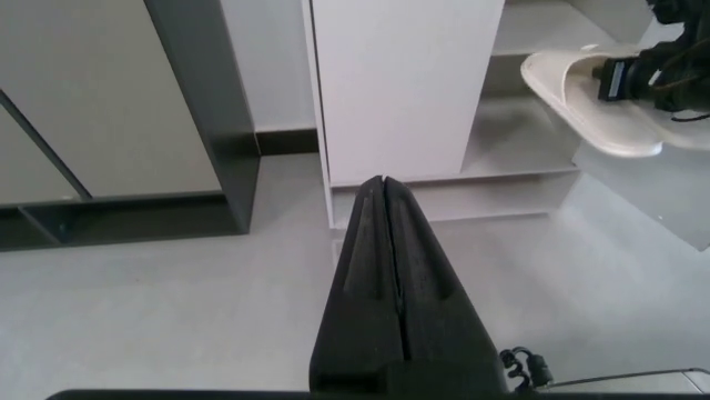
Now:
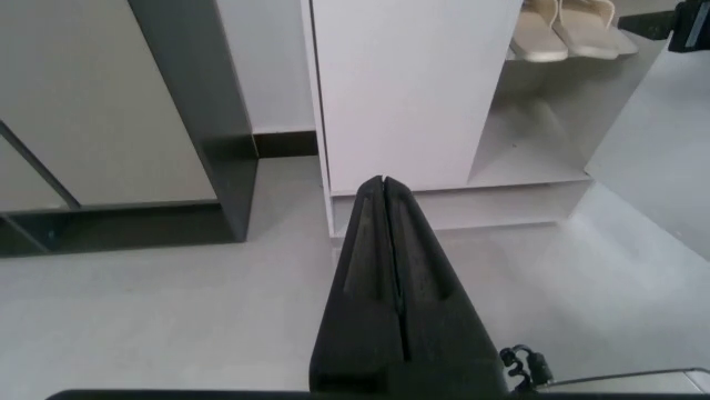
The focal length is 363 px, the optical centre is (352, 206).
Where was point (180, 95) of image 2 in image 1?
[189, 89]
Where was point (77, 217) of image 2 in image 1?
[88, 210]
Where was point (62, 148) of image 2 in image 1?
[78, 141]
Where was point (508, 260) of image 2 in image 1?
[501, 249]
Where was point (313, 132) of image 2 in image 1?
[314, 130]
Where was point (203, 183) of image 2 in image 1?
[209, 175]
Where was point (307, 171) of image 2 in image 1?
[308, 168]
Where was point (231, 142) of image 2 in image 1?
[235, 138]
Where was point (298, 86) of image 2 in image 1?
[299, 85]
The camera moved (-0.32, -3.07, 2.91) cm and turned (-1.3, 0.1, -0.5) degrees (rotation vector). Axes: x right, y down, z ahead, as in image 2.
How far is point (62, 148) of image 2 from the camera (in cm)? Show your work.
In image 1: (78, 141)
Lens distortion: small
With the camera's turn undone = (78, 141) rotated by (1.3, -0.1, 0.5) degrees = (76, 130)
Shift in y = 130 − 148 = -18 px
Pixels from centre = 130 − 206 = -76 px
Depth = (focal length × move down − pixels from centre × move ahead) / shift = (363 × (-3.07) − (-76) × 2.91) / (-18) = (-1114.41 − (-221.16)) / (-18) = -893.25 / (-18) = 49.6 cm
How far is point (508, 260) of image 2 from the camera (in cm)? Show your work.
In image 1: (501, 249)
Lens distortion: small
With the camera's turn undone = (501, 249) rotated by (1.3, -0.1, 0.5) degrees = (500, 242)
Shift in y = 242 − 260 = -18 px
Pixels from centre = 242 − 206 = 36 px
Depth = (focal length × move down − pixels from centre × move ahead) / shift = (363 × (-3.07) − 36 × 2.91) / (-18) = (-1114.41 − 104.76) / (-18) = -1219.17 / (-18) = 67.7 cm
